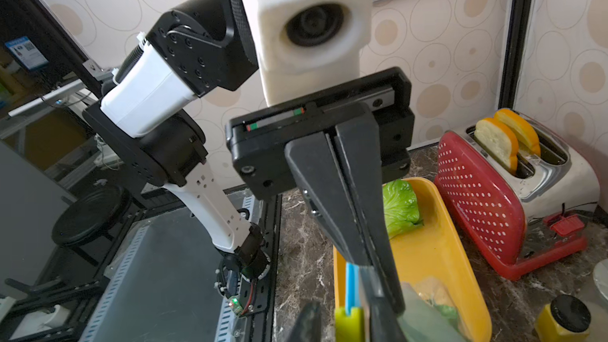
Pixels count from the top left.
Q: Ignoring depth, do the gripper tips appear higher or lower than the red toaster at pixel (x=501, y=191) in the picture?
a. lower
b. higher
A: a
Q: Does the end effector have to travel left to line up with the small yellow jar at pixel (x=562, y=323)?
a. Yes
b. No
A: b
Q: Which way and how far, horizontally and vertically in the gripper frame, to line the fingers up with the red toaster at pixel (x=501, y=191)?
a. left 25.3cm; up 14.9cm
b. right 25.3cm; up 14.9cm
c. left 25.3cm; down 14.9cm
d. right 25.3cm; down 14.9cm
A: d
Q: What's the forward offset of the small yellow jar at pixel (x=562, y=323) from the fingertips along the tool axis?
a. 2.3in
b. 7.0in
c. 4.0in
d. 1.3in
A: b
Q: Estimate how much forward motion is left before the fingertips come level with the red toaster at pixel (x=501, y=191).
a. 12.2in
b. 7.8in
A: a
